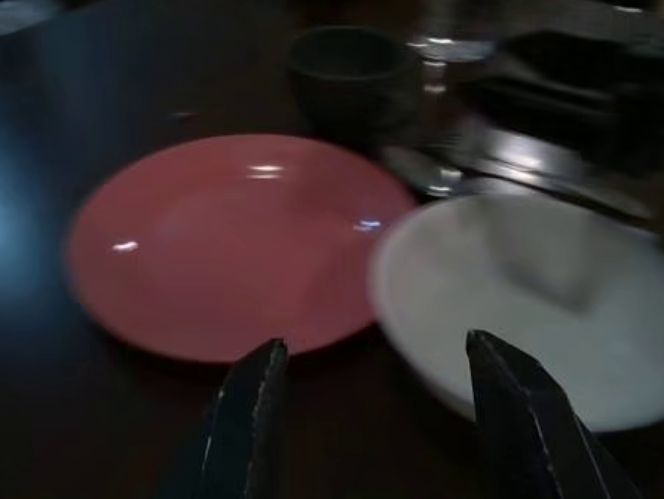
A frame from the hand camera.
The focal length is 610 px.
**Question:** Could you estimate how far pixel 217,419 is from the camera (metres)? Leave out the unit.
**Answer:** 0.08

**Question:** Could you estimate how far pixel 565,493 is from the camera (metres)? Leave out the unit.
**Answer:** 0.07

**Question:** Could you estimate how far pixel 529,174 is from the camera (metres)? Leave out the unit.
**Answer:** 0.45

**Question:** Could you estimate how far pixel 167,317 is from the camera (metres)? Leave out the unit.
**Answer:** 0.33

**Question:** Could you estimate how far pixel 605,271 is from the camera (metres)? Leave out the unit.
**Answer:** 0.34

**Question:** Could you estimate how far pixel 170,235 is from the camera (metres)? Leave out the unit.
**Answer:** 0.39

